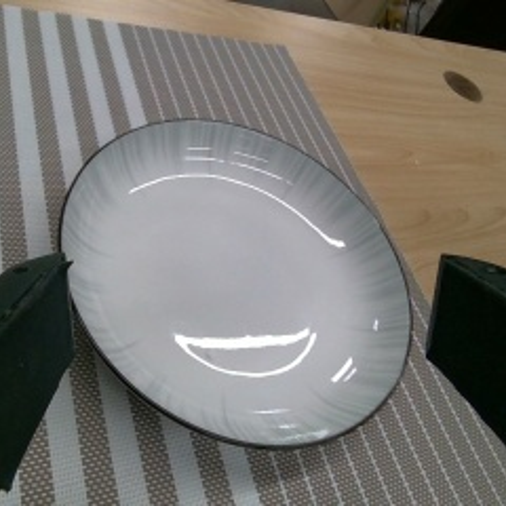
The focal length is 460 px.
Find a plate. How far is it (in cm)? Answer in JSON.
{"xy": [237, 279], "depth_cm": 24.5}
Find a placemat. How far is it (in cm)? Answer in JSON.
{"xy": [7, 87], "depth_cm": 26.8}
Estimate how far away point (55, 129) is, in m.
0.262
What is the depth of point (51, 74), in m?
0.286
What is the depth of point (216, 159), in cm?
27.0
